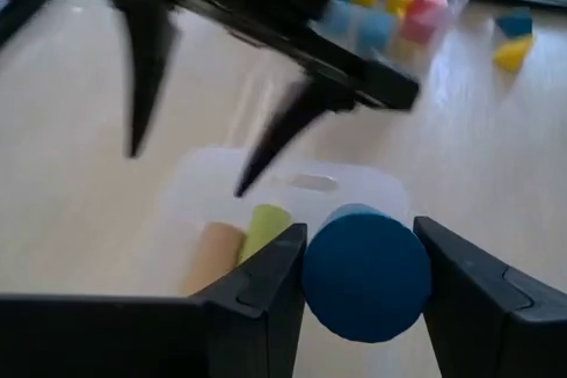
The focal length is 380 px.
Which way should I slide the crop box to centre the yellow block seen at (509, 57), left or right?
right
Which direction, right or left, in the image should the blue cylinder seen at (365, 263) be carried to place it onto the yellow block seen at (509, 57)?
right
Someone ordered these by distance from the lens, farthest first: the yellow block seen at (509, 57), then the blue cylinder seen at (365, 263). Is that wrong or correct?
correct
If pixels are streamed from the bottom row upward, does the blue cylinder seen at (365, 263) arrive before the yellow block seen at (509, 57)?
yes
